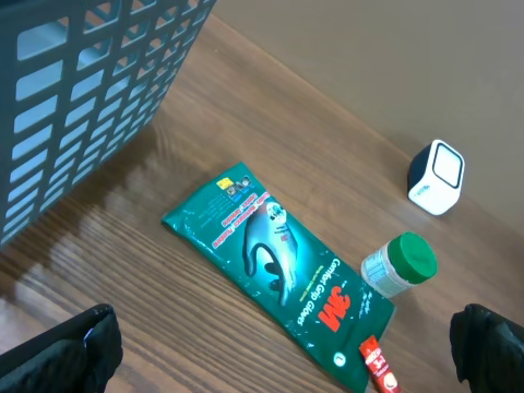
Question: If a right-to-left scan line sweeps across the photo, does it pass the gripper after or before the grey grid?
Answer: before

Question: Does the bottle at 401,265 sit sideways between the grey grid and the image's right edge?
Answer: yes

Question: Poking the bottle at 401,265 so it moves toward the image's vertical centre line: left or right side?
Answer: right

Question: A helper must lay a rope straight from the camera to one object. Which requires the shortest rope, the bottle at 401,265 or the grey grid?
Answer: the grey grid

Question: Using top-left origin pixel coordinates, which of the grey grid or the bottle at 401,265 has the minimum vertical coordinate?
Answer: the grey grid

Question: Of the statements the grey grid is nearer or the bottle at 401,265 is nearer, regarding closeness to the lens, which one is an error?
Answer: the bottle is nearer

